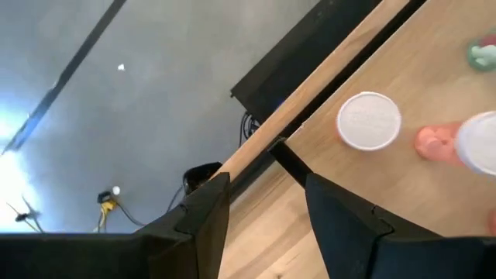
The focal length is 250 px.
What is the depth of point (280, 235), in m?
0.33
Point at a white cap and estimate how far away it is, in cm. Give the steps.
Pixel: (476, 136)
Opposite edges: (475, 115), (475, 170)
Size in the image = 170 − 115 = 55 px
Actual size ≈ 2.2 cm
Depth = focal length × actual size / size in the image = 250 × 2.2 / 55 = 10.0 cm
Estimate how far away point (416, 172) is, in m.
0.16
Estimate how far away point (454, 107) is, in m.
0.15
